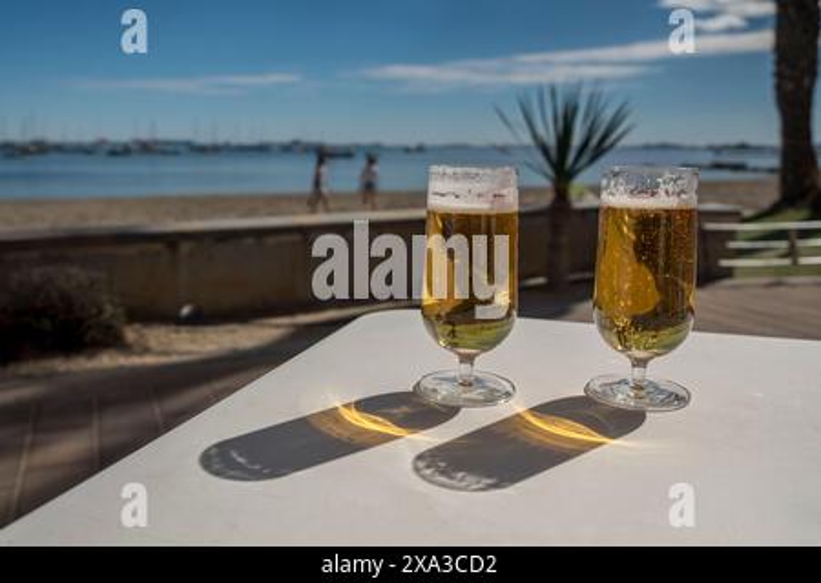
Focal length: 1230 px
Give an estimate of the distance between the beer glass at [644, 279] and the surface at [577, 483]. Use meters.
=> 0.168
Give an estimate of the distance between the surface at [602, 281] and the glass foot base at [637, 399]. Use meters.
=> 0.084
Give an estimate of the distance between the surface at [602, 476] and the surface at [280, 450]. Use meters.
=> 0.190
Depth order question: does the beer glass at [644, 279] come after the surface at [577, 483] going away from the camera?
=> Yes.
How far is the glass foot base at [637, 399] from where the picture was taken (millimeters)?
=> 834
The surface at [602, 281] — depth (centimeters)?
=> 82.7
